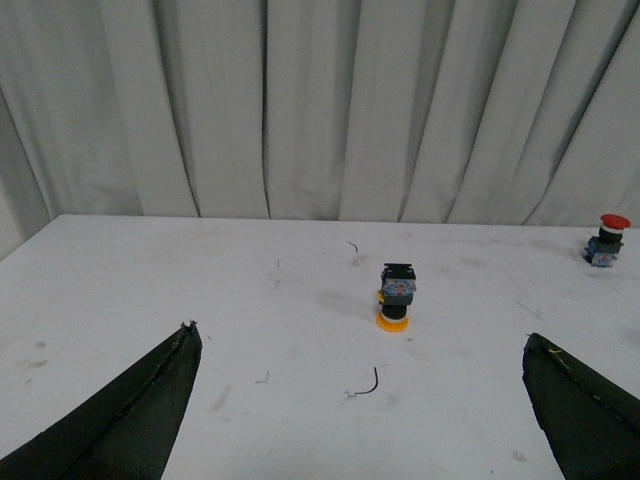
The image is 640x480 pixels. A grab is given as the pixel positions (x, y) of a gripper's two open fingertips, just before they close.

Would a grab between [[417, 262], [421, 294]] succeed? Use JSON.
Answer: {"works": false, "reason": "slips"}

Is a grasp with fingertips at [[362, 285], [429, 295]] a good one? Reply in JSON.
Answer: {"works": true}

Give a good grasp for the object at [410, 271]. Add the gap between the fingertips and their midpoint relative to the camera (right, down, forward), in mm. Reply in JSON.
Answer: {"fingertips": [[369, 293], [421, 294]], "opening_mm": 59, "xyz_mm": [85, 56, 455]}

